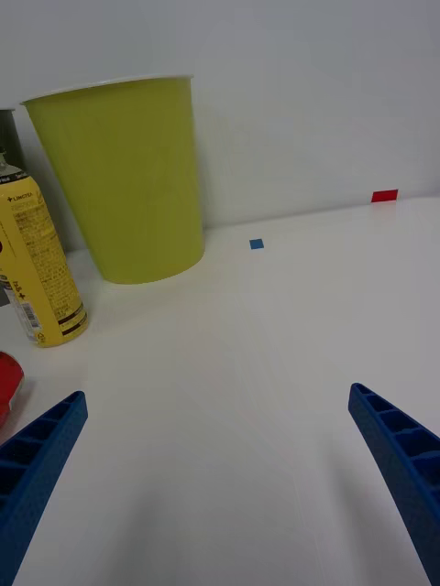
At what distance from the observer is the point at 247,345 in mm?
326

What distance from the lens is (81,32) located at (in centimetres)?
47.6

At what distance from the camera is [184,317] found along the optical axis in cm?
38.3

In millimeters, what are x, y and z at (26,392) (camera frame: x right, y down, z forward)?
(-169, 87, 313)

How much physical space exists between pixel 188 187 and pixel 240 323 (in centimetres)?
19.9

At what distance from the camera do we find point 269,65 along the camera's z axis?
50.9cm

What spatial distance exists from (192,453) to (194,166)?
13.95 inches

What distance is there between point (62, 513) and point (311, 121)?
0.573 m

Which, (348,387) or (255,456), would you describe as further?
(348,387)

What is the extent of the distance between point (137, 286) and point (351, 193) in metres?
0.397

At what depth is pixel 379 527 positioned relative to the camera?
0.591 ft

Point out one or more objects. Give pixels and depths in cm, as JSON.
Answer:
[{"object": "yellow bottle", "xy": [38, 265], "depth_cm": 33.0}, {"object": "light green bin", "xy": [127, 179], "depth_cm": 40.1}]

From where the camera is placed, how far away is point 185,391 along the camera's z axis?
0.936 feet

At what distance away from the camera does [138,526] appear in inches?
7.78

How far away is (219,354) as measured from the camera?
32.0 cm

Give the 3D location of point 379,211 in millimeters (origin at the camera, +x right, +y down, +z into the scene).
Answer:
(262, -135, 581)

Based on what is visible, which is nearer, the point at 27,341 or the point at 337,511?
the point at 337,511

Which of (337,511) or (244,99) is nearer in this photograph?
(337,511)
